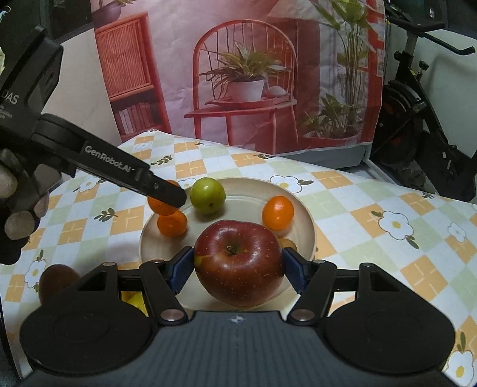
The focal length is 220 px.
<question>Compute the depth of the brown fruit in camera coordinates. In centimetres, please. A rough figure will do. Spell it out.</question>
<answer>sixteen centimetres</answer>
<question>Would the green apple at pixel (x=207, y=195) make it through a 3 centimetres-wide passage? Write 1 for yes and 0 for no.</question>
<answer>0</answer>
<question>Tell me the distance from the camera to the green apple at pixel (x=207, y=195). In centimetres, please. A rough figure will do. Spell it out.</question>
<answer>twenty-seven centimetres</answer>
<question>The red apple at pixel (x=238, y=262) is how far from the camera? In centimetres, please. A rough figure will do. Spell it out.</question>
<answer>twelve centimetres</answer>
